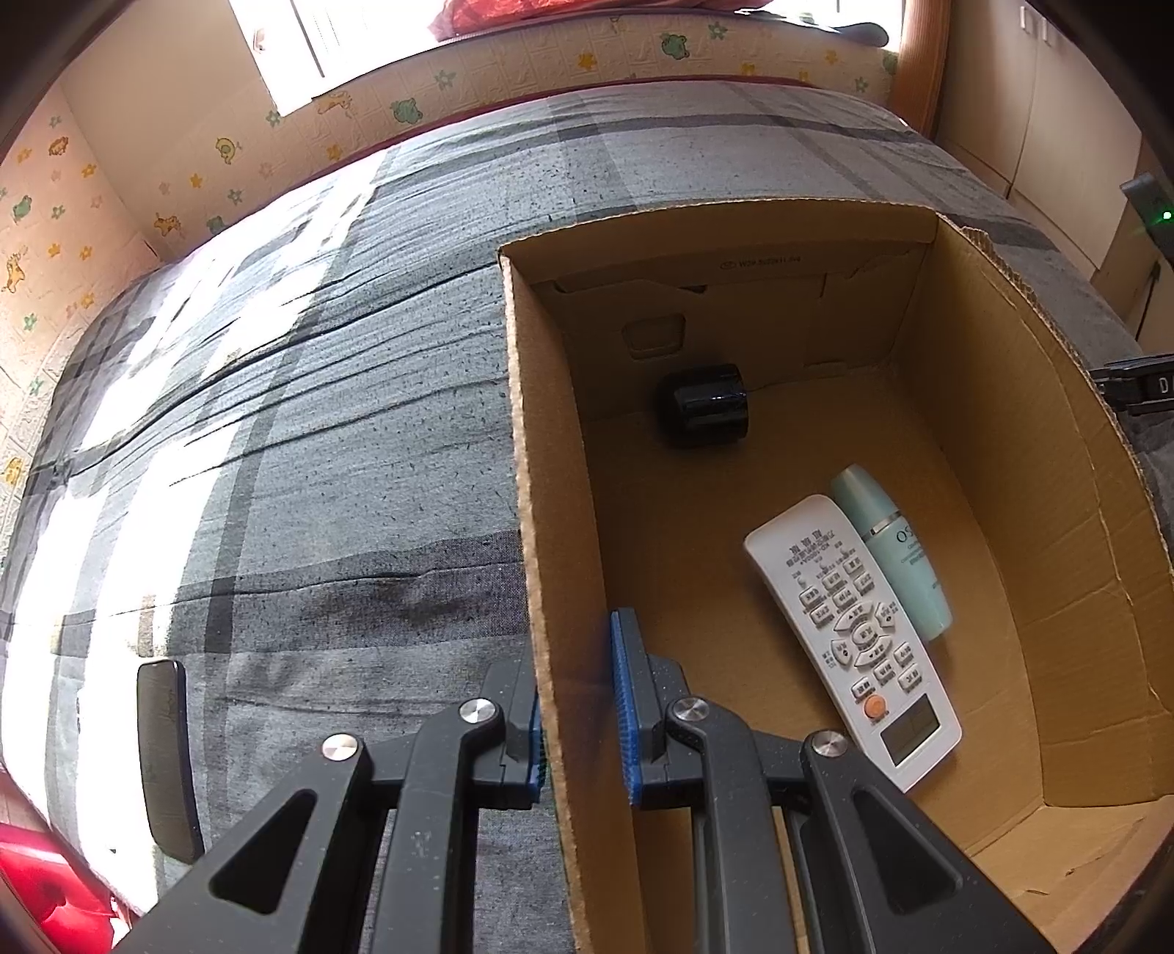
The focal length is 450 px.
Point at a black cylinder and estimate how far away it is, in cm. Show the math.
Position in the image: (705, 404)
Endpoints: (697, 367), (705, 446)
Size in the image = √((705 − 697)² + (446 − 367)²) = 79 px
Real size ≈ 3.8 cm
Distance = focal length × real size ÷ size in the image = 450 × 3.8 ÷ 79 = 21.6 cm
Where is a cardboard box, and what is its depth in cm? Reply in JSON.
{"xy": [547, 588], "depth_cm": 9.4}
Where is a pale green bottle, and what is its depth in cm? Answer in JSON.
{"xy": [892, 551], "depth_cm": 15.8}
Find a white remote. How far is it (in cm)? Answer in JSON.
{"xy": [855, 639], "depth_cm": 14.7}
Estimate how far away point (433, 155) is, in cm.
50.1
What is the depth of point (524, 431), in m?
0.109
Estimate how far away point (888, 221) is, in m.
0.140
